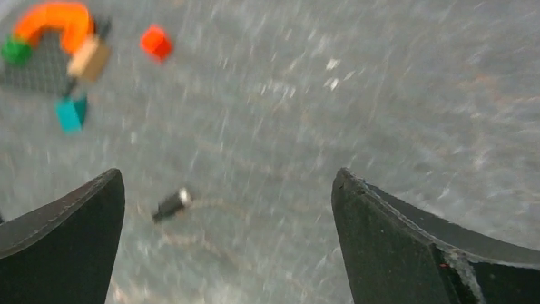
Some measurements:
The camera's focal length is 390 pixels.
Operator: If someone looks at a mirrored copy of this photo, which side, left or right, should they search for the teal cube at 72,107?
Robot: right
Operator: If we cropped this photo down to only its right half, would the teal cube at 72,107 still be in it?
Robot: no
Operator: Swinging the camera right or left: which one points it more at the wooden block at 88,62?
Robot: left
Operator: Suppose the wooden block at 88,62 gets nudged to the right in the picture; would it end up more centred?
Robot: yes
